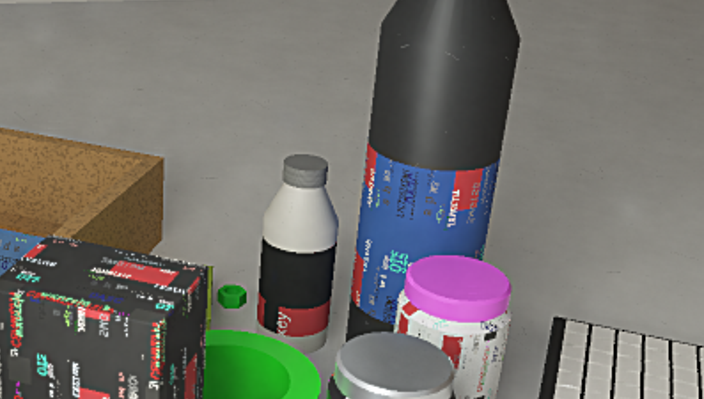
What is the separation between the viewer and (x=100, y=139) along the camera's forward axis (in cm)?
111.3

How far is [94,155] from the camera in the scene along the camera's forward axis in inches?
34.80

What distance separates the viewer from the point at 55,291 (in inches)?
20.18

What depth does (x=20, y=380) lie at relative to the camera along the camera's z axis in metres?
0.525

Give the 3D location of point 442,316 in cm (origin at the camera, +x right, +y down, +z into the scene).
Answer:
(5.4, 7.0, 65.2)

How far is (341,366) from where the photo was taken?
57.6 centimetres

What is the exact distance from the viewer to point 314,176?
727 mm

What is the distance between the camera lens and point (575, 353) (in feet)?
2.546

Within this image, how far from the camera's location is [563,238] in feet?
3.271
